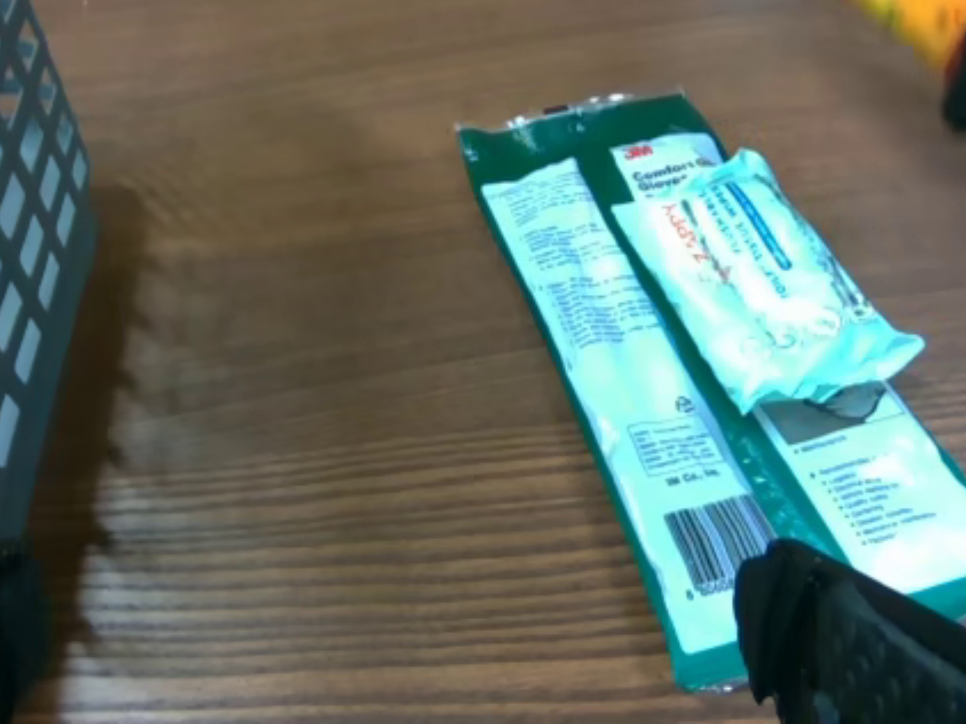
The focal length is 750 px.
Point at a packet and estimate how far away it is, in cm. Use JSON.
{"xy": [790, 331], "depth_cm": 29.5}
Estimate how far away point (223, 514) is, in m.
0.307
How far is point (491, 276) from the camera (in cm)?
37.1
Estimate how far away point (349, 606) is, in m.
0.282
